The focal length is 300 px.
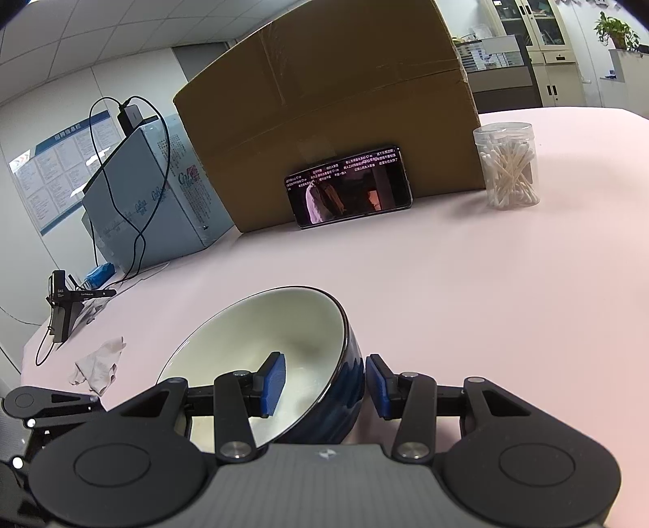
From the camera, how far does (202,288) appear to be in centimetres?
40.1

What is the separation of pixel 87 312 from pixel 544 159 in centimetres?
105.4

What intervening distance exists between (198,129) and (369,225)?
32.1cm

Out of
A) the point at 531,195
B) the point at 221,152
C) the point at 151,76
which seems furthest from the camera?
the point at 151,76

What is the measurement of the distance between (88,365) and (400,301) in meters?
0.420

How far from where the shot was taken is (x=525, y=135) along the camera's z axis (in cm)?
21.4

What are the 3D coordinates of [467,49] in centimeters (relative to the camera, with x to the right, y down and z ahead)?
(107.8, -181.0, 158.3)

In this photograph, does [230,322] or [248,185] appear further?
[248,185]

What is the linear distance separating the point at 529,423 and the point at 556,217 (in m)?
0.247

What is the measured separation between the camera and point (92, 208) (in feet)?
2.156

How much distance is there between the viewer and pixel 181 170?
19.73 inches

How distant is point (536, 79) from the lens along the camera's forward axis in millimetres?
1262

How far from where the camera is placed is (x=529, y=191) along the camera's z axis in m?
0.242

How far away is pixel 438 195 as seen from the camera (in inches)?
13.55

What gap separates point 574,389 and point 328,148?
360 mm

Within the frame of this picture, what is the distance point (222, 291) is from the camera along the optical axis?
14.33 inches

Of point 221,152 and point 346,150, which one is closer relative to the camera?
point 346,150

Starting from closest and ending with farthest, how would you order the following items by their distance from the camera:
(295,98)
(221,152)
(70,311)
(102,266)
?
(295,98), (221,152), (70,311), (102,266)

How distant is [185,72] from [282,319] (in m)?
4.321

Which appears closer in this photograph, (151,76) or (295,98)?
(295,98)

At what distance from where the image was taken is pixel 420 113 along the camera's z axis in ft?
0.931

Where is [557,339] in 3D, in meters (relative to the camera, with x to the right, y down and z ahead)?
(0.130, 0.029, 0.132)

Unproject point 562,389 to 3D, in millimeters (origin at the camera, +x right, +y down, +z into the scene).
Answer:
(116, 50, 109)
